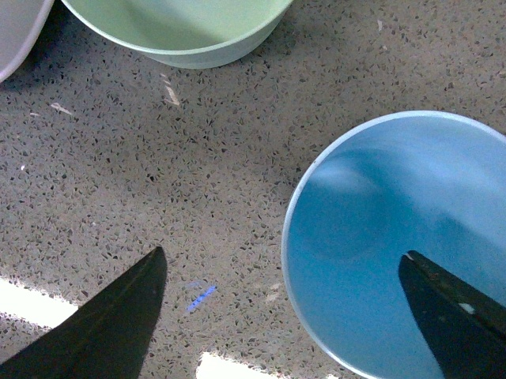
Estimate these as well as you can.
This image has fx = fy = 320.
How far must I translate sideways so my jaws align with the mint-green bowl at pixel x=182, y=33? left by 4.7 centimeters
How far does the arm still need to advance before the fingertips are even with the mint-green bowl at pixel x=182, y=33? 11.3 centimeters
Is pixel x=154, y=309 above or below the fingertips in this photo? below
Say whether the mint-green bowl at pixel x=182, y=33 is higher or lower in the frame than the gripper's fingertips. higher
